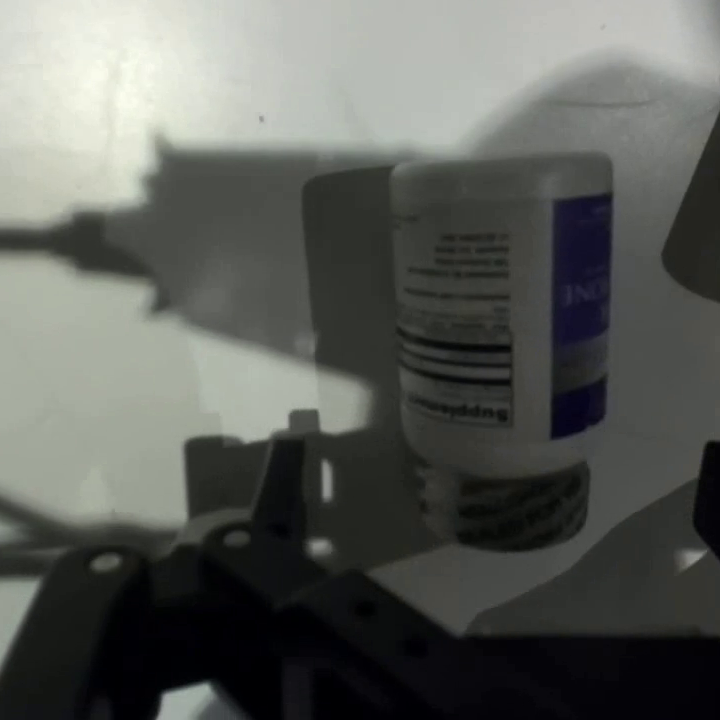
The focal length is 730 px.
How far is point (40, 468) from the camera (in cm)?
18.4
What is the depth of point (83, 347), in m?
0.178
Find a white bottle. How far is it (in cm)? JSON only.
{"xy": [503, 221], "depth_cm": 14.1}
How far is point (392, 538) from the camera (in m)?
0.204
